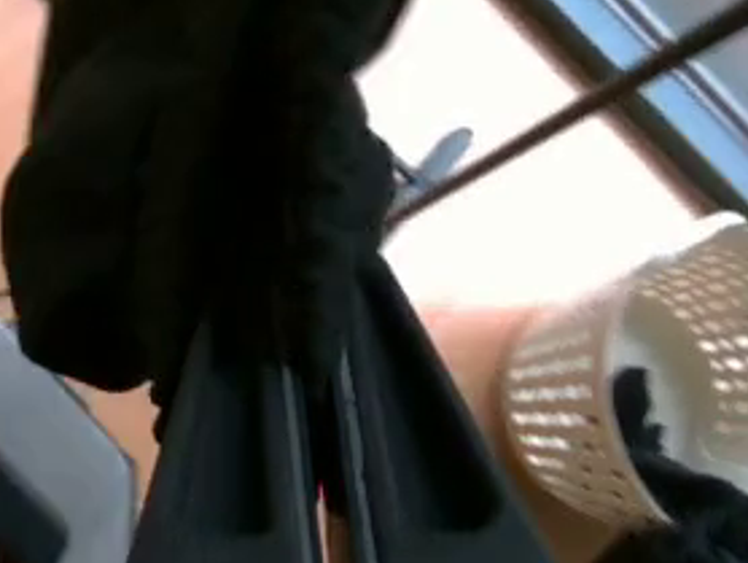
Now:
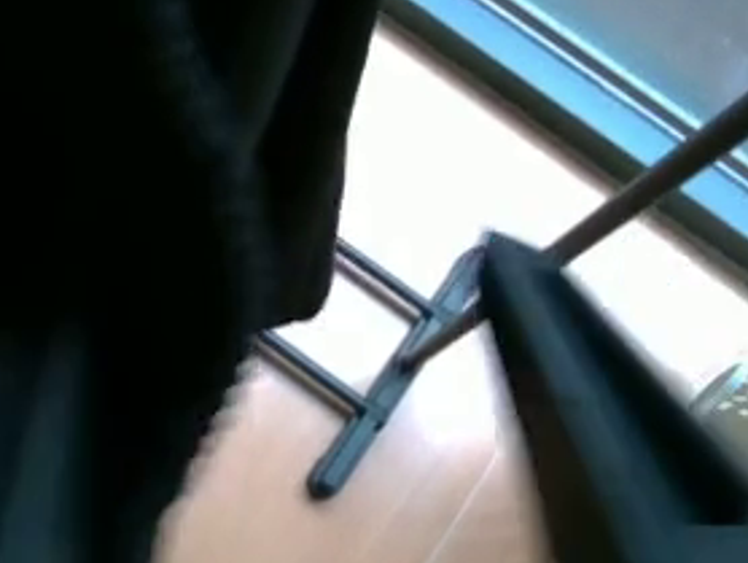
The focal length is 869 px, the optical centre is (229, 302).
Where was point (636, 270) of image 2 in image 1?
[597, 167]
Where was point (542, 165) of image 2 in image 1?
[525, 56]
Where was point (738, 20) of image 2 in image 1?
out of view
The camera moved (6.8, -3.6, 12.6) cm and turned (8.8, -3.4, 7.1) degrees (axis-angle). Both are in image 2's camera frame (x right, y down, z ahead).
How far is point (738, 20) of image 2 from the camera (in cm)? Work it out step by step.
Match in image 1: out of view, so can't triangulate
Depth by eye ≈ 105.5 cm
